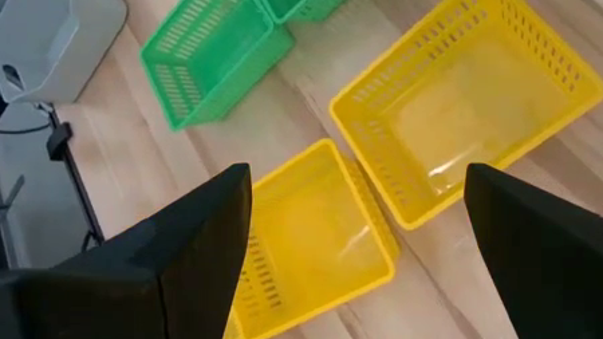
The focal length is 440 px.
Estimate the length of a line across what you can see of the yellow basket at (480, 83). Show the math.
Actual size ≈ 15.3 cm
Edges: (362, 164), (551, 28)
Apparent size = sqrt((551 - 362)^2 + (164 - 28)^2) = 233 px
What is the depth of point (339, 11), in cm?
41.4
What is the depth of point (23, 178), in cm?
221.3
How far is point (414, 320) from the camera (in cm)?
34.1
